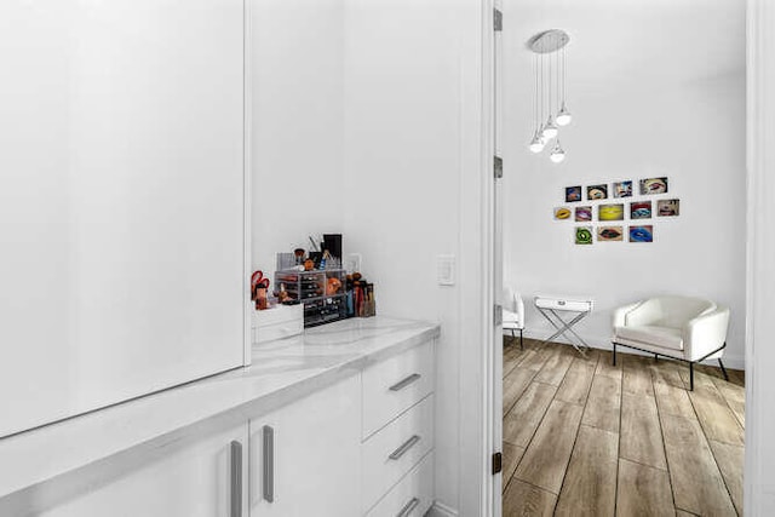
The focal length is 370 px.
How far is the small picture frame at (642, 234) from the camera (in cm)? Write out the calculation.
Endpoints: (628, 234), (653, 234)
Physical span ~ 28.3 cm
Span in the image = 653 - 628 = 25 px
Depth = focal length * physical span / span in the image = 370 * 28.3 / 25 = 418.8 cm
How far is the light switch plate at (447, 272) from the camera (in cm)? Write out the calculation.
Endpoints: (446, 255), (446, 286)
Physical span ~ 13.3 cm
Span in the image = 286 - 255 = 31 px
Depth = focal length * physical span / span in the image = 370 * 13.3 / 31 = 158.7 cm
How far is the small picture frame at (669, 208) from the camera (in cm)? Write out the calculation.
Endpoints: (656, 207), (679, 207)
Physical span ~ 25.3 cm
Span in the image = 679 - 656 = 23 px
Depth = focal length * physical span / span in the image = 370 * 25.3 / 23 = 407.0 cm
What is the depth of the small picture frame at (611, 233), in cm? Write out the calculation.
Endpoints: (596, 233), (623, 233)
Physical span ~ 31.6 cm
Span in the image = 623 - 596 = 27 px
Depth = focal length * physical span / span in the image = 370 * 31.6 / 27 = 433.0 cm
